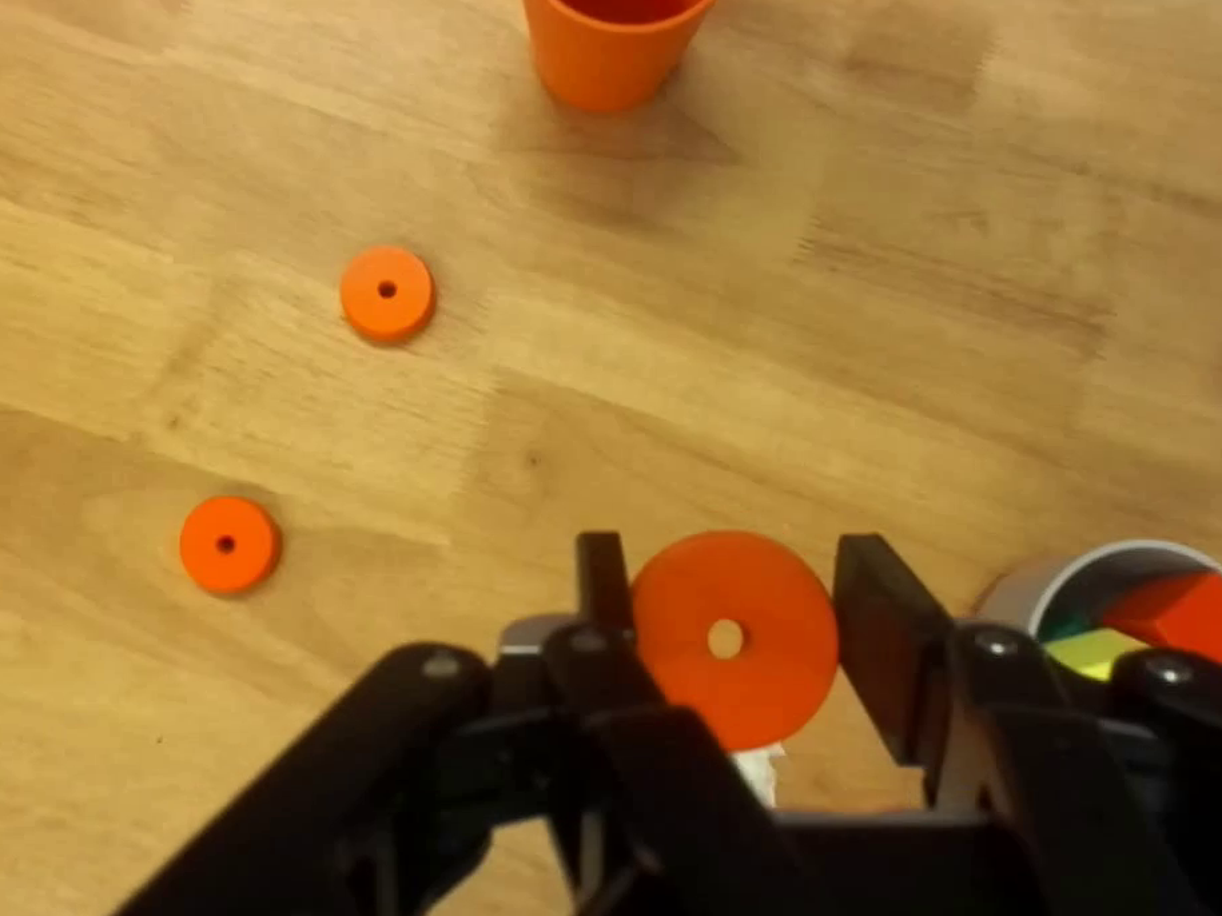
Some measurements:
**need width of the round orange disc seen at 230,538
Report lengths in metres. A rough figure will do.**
Around 0.04 m across.

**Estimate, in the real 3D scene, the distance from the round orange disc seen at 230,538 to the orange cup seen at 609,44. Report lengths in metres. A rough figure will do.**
~0.23 m

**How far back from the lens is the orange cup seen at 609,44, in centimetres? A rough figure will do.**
Maybe 33 cm.

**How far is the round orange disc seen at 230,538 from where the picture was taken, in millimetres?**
About 380 mm.

